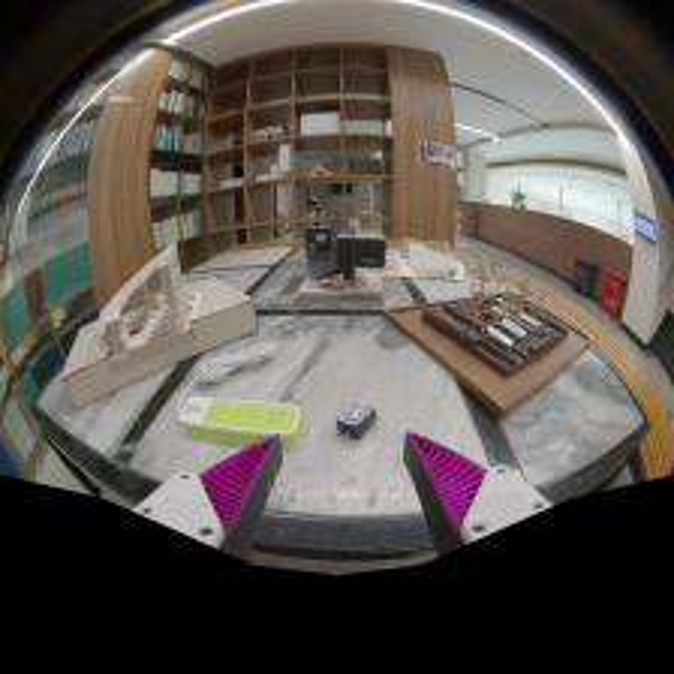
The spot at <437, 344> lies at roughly 0.58m from the camera.
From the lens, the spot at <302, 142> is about 2.38m away.
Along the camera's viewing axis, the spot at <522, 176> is 4.48m out.
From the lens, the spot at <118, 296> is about 0.45m away.
